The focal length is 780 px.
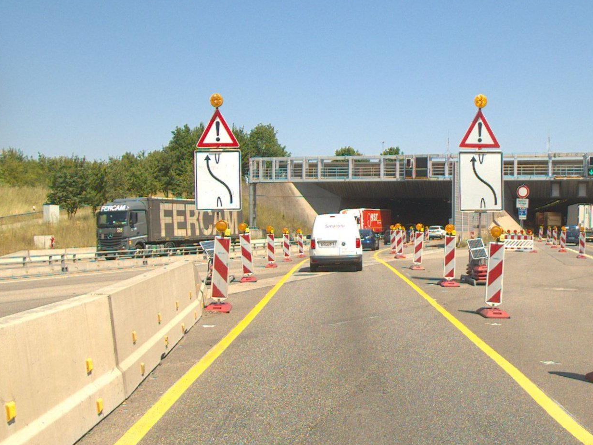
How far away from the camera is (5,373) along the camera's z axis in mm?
4590

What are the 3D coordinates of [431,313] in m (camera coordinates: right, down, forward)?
(2.42, 1.57, 13.82)

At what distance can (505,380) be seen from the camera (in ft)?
25.8

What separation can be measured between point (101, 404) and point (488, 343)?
5.85 metres

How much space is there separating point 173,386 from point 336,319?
5673 mm

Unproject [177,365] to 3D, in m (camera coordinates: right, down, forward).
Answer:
(-1.32, 1.51, 8.75)

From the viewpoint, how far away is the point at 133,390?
7.06m

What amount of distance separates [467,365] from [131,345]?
12.2 feet

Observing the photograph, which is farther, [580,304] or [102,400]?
[580,304]

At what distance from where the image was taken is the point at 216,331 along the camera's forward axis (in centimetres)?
1159

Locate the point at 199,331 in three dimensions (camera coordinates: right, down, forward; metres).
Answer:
(-1.41, 1.52, 11.51)

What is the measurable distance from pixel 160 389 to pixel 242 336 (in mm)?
3485

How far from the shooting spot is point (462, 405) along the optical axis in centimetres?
677

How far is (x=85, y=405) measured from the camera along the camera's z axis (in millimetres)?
5811

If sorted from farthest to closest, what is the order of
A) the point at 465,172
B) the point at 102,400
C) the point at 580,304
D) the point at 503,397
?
1. the point at 465,172
2. the point at 580,304
3. the point at 503,397
4. the point at 102,400

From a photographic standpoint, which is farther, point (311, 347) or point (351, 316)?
point (351, 316)

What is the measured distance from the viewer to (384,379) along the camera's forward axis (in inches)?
311

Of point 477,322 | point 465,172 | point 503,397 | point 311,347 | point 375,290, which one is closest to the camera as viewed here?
point 503,397

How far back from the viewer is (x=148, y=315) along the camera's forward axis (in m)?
8.36

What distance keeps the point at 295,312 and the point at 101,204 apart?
6029 centimetres

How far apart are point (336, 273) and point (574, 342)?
14.6 meters

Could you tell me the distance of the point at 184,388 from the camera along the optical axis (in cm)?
755
